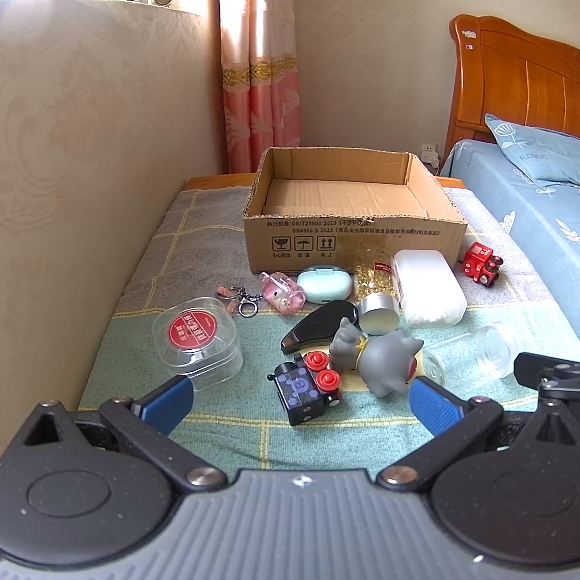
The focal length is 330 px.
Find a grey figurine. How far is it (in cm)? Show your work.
Pixel: (386, 359)
Endpoints: (331, 344), (411, 371)
Size in the image = sqrt((411 - 331)**2 + (371 - 344)**2) = 84 px
Actual size ~ 7.0 cm
Depth = focal length * actual size / size in the image = 330 * 7.0 / 84 = 27.5 cm
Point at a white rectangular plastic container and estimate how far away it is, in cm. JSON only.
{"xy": [433, 299], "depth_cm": 30.7}
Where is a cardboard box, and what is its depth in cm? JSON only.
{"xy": [319, 204], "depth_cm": 47.7}
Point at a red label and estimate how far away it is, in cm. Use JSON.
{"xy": [192, 329], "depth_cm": 27.8}
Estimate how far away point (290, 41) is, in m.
0.897
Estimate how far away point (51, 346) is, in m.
0.235
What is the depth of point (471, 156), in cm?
110.8
